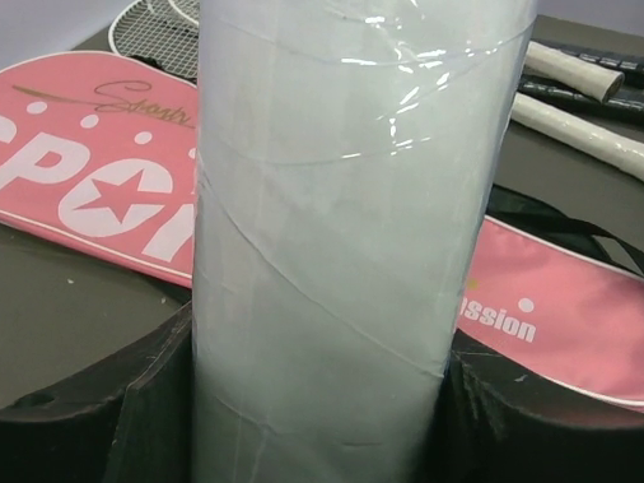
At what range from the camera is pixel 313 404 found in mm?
87

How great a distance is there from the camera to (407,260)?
0.080 meters

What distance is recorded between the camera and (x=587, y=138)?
460 mm

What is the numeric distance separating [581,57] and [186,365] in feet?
1.865

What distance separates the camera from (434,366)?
9.2 cm

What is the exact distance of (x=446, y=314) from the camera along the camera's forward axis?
0.090m

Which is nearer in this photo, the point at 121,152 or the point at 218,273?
the point at 218,273

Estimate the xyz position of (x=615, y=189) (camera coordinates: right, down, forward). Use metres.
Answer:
(0.257, -0.046, 0.441)

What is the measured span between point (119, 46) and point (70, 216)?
31.4 centimetres

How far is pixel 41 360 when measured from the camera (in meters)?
0.373

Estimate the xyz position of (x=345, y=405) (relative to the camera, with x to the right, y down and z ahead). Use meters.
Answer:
(0.004, 0.029, 0.087)

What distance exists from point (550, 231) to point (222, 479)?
1.158 feet

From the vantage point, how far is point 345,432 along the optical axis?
3.49 inches

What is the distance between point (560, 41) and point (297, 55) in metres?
0.622

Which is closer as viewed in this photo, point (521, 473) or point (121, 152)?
point (521, 473)

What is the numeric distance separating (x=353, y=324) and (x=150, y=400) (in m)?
0.037

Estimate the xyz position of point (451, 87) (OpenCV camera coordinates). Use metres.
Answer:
(0.019, -0.022, 0.073)

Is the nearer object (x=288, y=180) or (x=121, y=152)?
(x=288, y=180)

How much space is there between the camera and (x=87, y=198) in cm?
44.0

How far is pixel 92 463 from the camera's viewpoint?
62 mm

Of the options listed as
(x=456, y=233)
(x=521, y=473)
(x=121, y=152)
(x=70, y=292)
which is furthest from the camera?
(x=121, y=152)

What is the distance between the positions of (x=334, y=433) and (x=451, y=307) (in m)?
0.031

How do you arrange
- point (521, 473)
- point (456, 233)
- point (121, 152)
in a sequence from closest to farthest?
point (521, 473) < point (456, 233) < point (121, 152)
